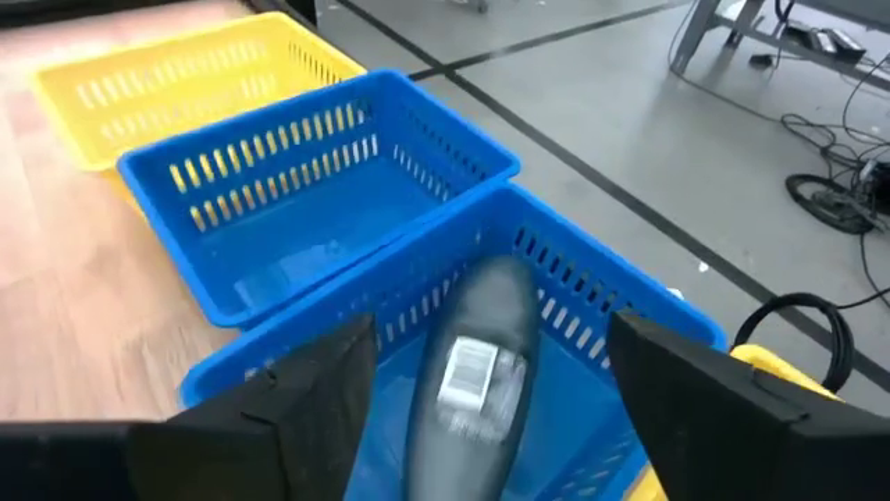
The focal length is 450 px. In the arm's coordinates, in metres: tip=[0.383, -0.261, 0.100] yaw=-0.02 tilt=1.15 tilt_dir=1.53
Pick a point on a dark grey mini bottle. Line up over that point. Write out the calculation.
Dark grey mini bottle: at (480, 356)
Spot straight below the gripper: (465, 439)
Gap right in the picture ≈ 0.005 m
Gap up in the picture ≈ 0.028 m
Picture right, in the arm's axes = (cos(yaw), sin(yaw)) = (cos(-0.02), sin(-0.02)) = (1.000, -0.020)
Picture up, in the arm's axes = (-sin(yaw), cos(yaw)) = (0.020, 1.000)
Move = gap right * picture right + gap up * picture up = 0.005 * (1.000, -0.020) + 0.028 * (0.020, 1.000) = (0.006, 0.028) m
Goal = tip + move = (0.383, -0.261) + (0.006, 0.028) = (0.389, -0.233) m
Length of the move = sqrt(0.006^2 + 0.028^2) = 0.029 m
Lined up before moving (within 0.02 m)? 0.029 >= 0.02, so no
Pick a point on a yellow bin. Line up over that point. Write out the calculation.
Yellow bin: at (125, 98)
Spot straight below the gripper: (465, 439)
Gap right in the picture ≈ -0.206 m
Gap up in the picture ≈ 0.195 m
Picture right, in the arm's axes = (cos(yaw), sin(yaw)) = (cos(-0.02), sin(-0.02)) = (1.000, -0.020)
Picture up, in the arm's axes = (-sin(yaw), cos(yaw)) = (0.020, 1.000)
Move = gap right * picture right + gap up * picture up = -0.206 * (1.000, -0.020) + 0.195 * (0.020, 1.000) = (-0.202, 0.199) m
Goal = tip + move = (0.383, -0.261) + (-0.202, 0.199) = (0.181, -0.062) m
Length of the move = sqrt((-0.202)^2 + 0.199^2) = 0.284 m
Lined up before moving (within 0.02 m)? 0.284 >= 0.02, so no
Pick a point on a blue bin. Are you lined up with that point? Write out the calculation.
Blue bin: at (280, 192)
Spot straight below the gripper: (465, 439)
Gap right in the picture ≈ -0.103 m
Gap up in the picture ≈ 0.143 m
Picture right, in the arm's axes = (cos(yaw), sin(yaw)) = (cos(-0.02), sin(-0.02)) = (1.000, -0.020)
Picture up, in the arm's axes = (-sin(yaw), cos(yaw)) = (0.020, 1.000)
Move = gap right * picture right + gap up * picture up = -0.103 * (1.000, -0.020) + 0.143 * (0.020, 1.000) = (-0.100, 0.145) m
Goal = tip + move = (0.383, -0.261) + (-0.100, 0.145) = (0.283, -0.116) m
Length of the move = sqrt((-0.100)^2 + 0.145^2) = 0.176 m
Lined up (within 0.02 m)? 0.176 >= 0.02, so no
